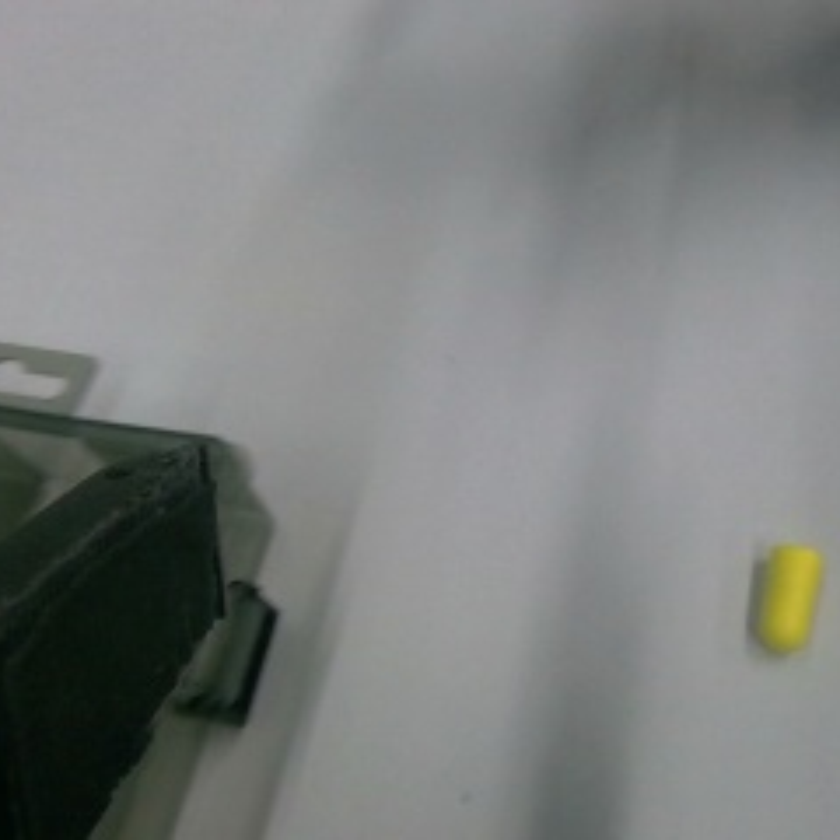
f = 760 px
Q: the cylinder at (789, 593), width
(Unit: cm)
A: 1.3 centimetres
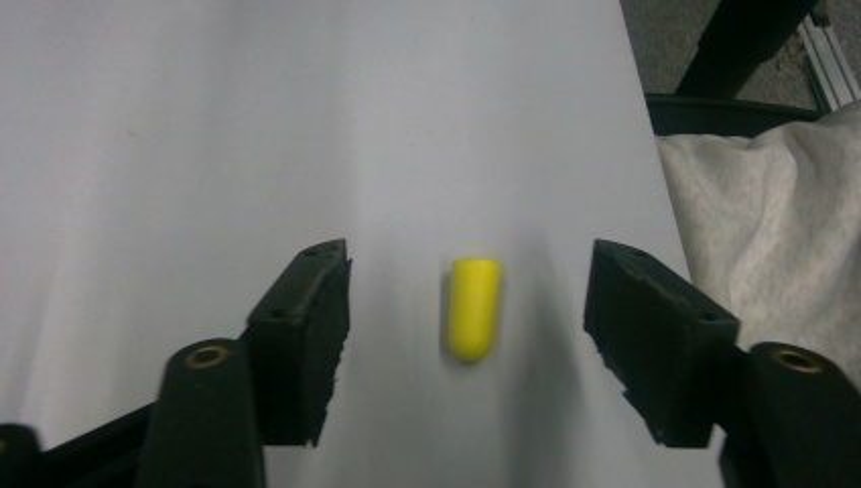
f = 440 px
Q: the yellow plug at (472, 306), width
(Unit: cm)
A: 1.2 centimetres
